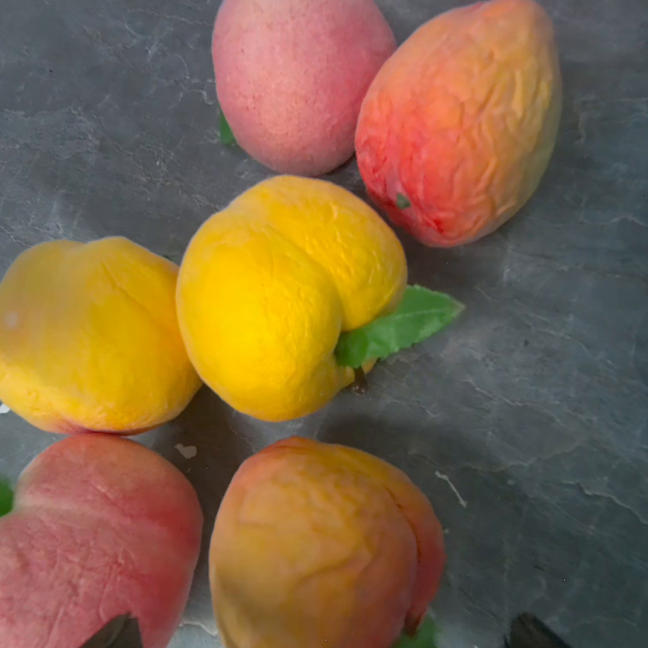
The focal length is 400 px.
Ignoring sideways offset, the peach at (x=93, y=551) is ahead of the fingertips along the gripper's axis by 1.9 cm.
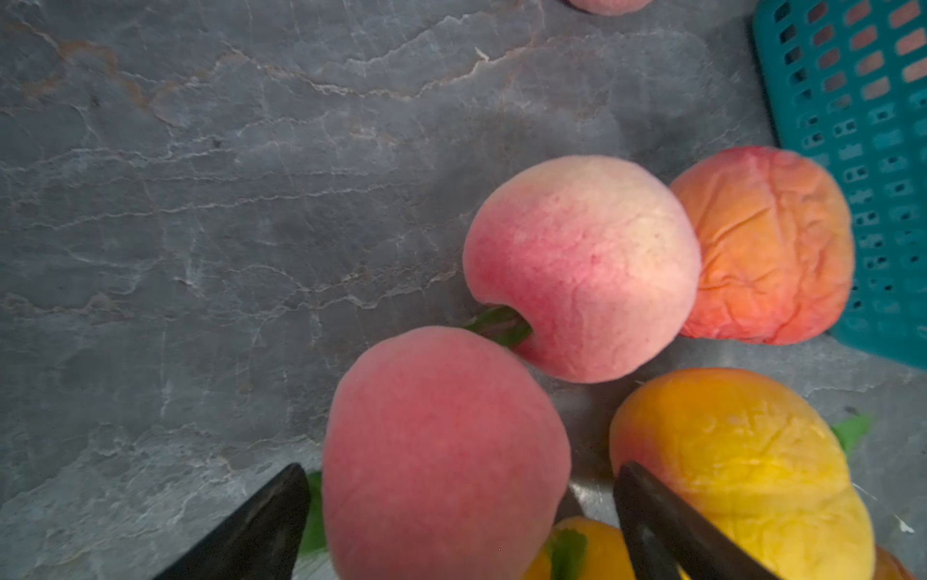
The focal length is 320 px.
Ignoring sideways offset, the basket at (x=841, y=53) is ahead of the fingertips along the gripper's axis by 11.6 cm.
